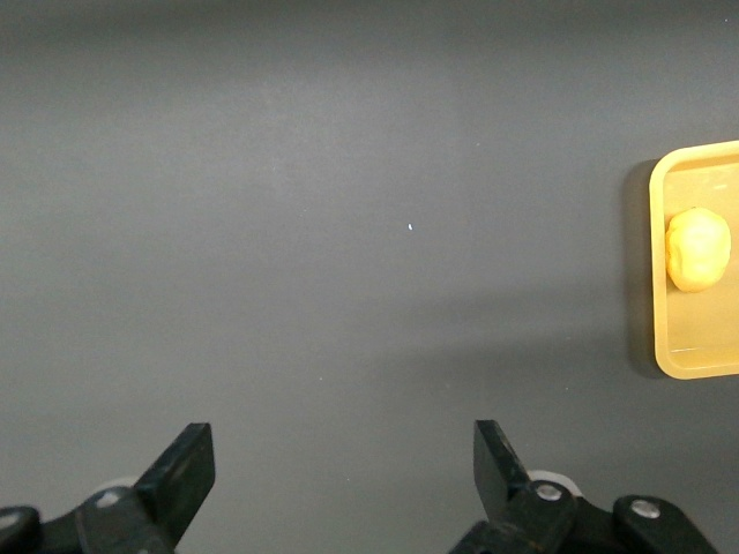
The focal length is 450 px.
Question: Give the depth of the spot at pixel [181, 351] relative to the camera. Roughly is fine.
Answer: 565 mm

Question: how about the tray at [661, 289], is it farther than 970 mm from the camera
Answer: No

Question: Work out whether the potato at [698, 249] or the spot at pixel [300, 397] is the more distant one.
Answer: The spot at pixel [300, 397]

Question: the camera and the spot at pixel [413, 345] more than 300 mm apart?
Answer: Yes

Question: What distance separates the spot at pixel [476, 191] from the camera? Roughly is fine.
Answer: 518 mm

